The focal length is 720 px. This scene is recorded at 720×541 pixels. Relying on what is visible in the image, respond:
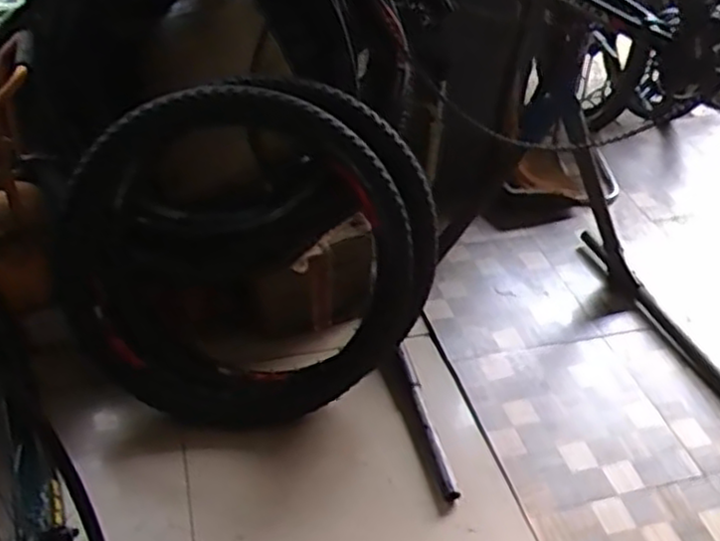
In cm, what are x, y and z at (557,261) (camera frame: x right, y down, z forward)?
(53.8, -2.6, 196.4)

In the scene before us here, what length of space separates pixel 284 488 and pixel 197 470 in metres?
0.171

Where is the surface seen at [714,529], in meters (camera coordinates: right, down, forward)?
(0.672, 0.491, 1.366)

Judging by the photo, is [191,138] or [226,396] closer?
[191,138]

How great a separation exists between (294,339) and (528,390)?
1.747 ft

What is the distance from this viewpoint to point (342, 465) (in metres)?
1.410

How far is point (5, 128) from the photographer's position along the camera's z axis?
1319 millimetres

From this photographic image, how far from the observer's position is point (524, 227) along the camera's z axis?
6.730 feet

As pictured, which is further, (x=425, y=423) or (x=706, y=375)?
(x=706, y=375)

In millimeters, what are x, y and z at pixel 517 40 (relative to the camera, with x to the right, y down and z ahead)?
(391, -571, 1787)

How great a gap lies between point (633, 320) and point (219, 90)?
3.835 feet

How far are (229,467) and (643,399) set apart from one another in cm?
91.7

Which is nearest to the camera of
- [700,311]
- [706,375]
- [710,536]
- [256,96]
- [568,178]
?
[256,96]

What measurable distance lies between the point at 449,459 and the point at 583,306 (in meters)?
0.622

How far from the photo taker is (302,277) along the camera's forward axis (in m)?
1.490

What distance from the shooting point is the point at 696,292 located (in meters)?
1.993

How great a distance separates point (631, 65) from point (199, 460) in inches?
68.67

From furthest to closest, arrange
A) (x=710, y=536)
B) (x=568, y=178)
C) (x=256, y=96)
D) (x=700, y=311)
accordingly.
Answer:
(x=568, y=178)
(x=700, y=311)
(x=710, y=536)
(x=256, y=96)

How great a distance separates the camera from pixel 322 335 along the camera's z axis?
163.5cm

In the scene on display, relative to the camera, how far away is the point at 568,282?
1930 mm

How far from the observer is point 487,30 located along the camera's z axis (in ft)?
5.678

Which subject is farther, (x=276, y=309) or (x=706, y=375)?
(x=706, y=375)

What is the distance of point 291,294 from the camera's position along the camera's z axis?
1.502 metres
